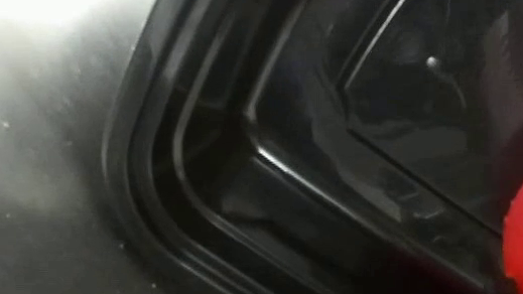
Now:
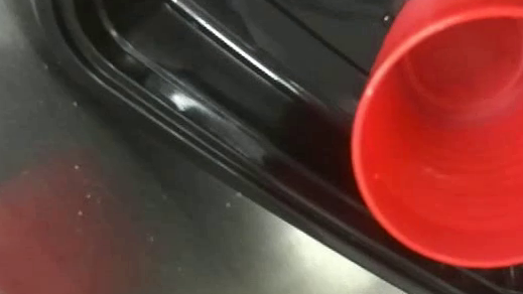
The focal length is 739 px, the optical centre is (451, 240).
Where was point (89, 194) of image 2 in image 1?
out of view
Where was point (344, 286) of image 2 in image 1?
out of view
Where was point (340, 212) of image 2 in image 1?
out of view
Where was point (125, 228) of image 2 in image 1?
out of view
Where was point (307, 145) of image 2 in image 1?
out of view
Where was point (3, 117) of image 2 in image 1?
out of view
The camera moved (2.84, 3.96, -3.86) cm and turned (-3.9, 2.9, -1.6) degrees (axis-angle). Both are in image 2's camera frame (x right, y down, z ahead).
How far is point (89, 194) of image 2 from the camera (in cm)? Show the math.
Same point in image 1: out of view, so can't triangulate
Estimated depth: about 22.9 cm
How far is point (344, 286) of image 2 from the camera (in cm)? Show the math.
Same point in image 1: out of view, so can't triangulate
Estimated depth: about 32.8 cm
